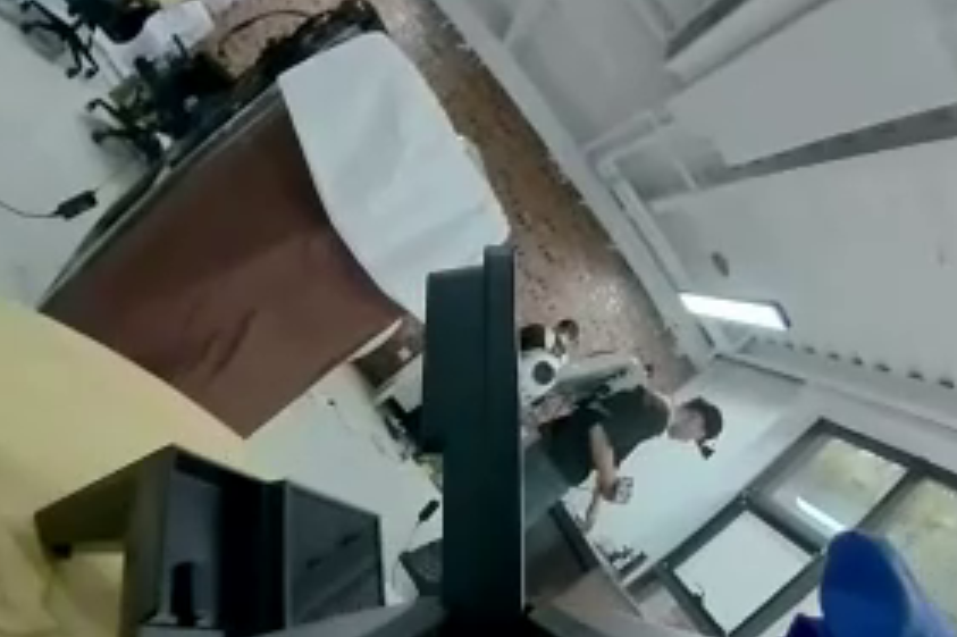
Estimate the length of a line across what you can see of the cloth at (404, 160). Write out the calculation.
Physical span ~ 22.4 cm
Edge pixels: (327, 210), (453, 129)
Span in the image = sqrt((453 - 327)**2 + (210 - 129)**2) = 150 px
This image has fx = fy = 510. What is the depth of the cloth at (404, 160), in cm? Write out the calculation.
Depth = focal length * physical span / span in the image = 510 * 22.4 / 150 = 76.2 cm
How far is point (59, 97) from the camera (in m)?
2.082
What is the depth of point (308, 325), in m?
0.836
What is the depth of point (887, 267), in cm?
237.1
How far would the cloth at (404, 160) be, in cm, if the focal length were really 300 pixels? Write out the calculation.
Depth = focal length * physical span / span in the image = 300 * 22.4 / 150 = 44.8 cm
